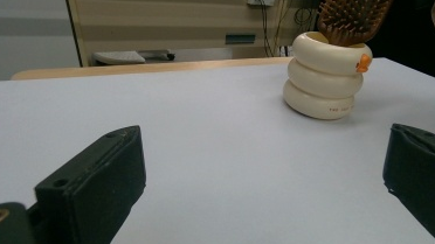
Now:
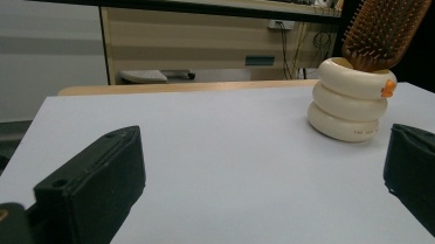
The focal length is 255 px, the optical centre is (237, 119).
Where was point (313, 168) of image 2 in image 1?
[288, 148]
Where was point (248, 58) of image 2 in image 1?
[228, 37]
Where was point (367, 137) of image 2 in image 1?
[343, 114]
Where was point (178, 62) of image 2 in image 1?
[155, 42]
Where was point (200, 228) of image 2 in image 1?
[164, 217]
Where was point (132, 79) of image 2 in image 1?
[108, 62]
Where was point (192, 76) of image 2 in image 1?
[171, 56]
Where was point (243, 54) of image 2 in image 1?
[223, 32]
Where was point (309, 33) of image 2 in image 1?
[290, 9]
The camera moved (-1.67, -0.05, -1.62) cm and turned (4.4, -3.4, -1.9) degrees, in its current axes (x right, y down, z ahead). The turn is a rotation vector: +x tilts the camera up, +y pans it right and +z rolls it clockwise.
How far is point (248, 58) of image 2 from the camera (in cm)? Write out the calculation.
In image 1: (228, 37)
Lens distortion: small
With the camera's turn undone = (228, 37) rotated by (-4.4, 3.4, 1.9) degrees = (246, 58)
Parallax in x = 246 - 248 = -2 px, too small to triangulate
Depth ≈ 163.9 cm
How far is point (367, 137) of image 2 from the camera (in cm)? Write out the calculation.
In image 1: (343, 114)
Lens distortion: small
With the camera's turn undone = (343, 114) rotated by (-4.4, 3.4, 1.9) degrees = (361, 138)
Parallax in x = 361 - 367 = -6 px, too small to triangulate
Depth ≈ 35.1 cm
